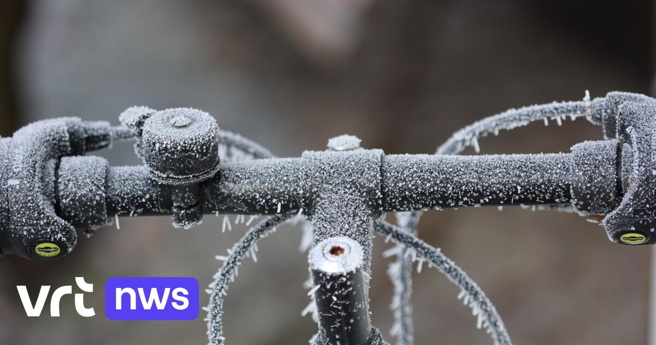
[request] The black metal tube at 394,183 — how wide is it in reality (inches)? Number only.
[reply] 1.0
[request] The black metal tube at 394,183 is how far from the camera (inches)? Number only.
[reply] 17.4
